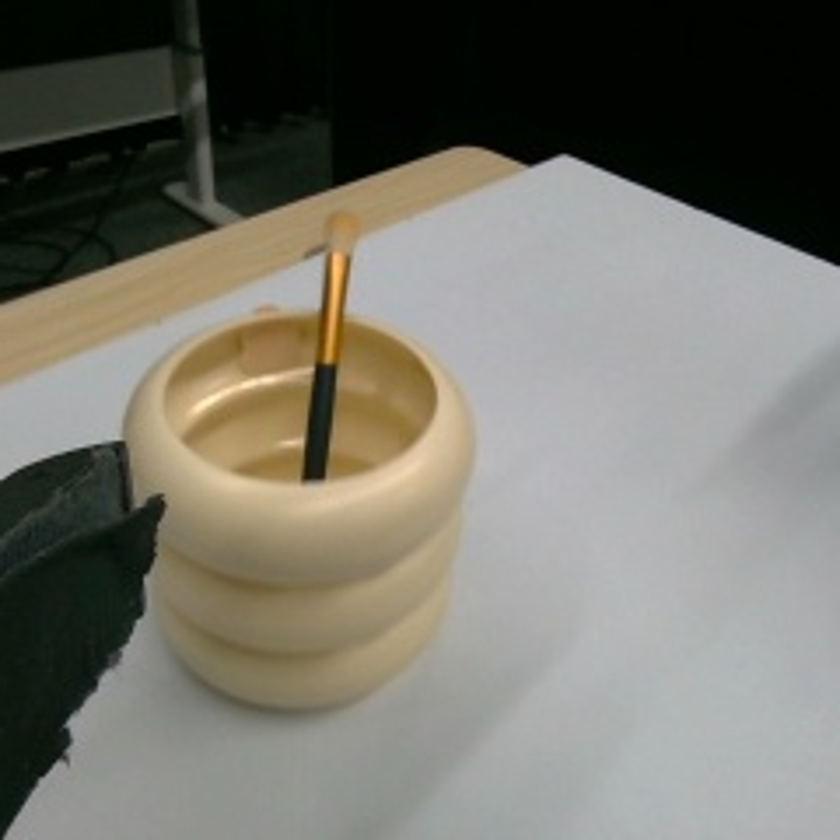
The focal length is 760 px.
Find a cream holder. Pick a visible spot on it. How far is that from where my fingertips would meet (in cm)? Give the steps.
Where the fingertips would meet: at (505, 470), depth ≈ 11.4 cm
Cream holder: at (302, 568), depth ≈ 20.1 cm
Ahead = object depth - fingertip depth = 20.1 - 11.4 = 8.7 cm
Right of the fingertips ≈ -4.6 cm
Down from the fingertips ≈ 3.2 cm
Total distance = sqrt(ahead^2 + right^2 + down^2) = sqrt(8.7^2 + (-4.6)^2 + 3.2^2) = 10.3 cm
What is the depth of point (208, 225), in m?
1.858
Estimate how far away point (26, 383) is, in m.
0.362
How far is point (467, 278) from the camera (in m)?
0.479
